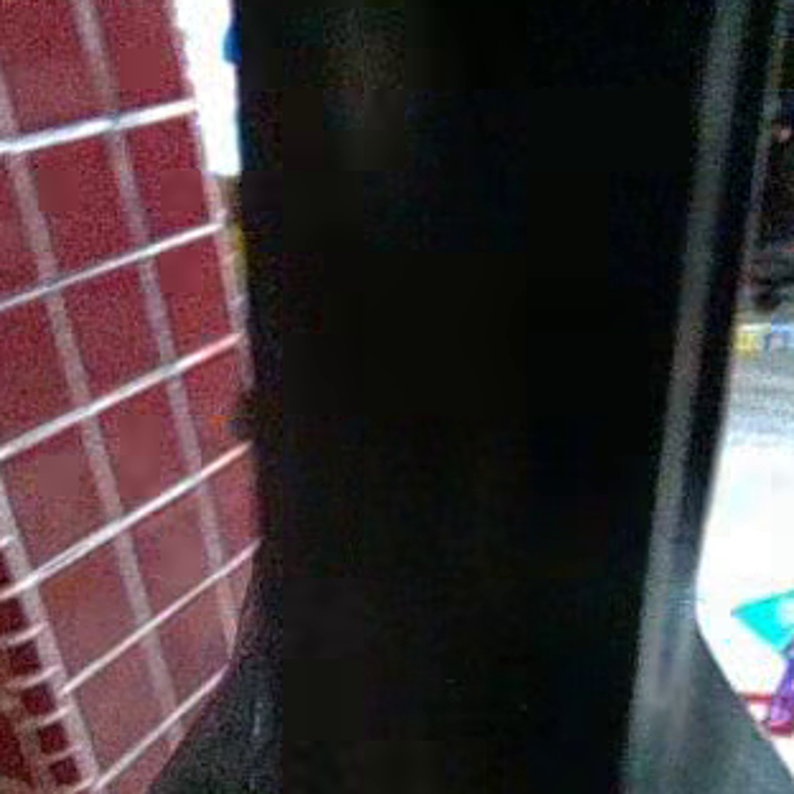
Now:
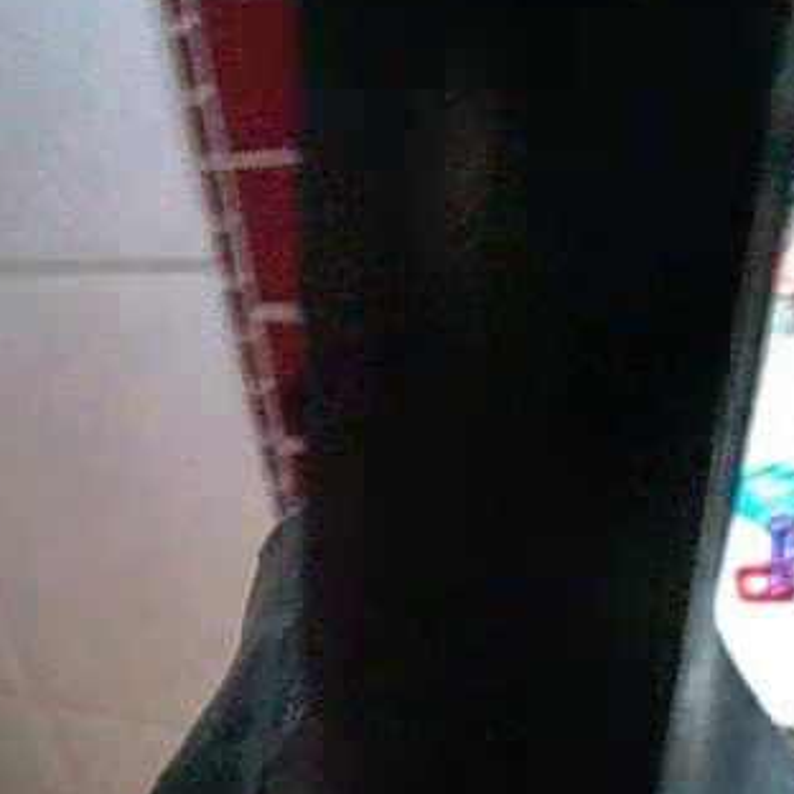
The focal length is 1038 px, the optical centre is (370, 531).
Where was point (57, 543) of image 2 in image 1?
out of view
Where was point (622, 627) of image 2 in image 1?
on the gripper
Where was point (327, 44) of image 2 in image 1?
on the gripper
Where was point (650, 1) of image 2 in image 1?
on the gripper
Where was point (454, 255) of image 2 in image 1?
on the gripper
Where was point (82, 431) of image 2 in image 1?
out of view
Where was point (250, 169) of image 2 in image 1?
out of view
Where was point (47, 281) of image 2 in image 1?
out of view
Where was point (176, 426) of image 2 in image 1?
out of view
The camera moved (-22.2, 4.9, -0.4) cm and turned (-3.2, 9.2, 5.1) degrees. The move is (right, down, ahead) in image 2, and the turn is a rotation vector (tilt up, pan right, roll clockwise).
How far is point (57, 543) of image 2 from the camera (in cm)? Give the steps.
Match in image 1: out of view, so can't triangulate
Depth by eye ≈ 49.5 cm
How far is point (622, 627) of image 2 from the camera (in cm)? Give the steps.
Match in image 1: it moves with the camera, so can't triangulate
Depth by eye ≈ 5.3 cm
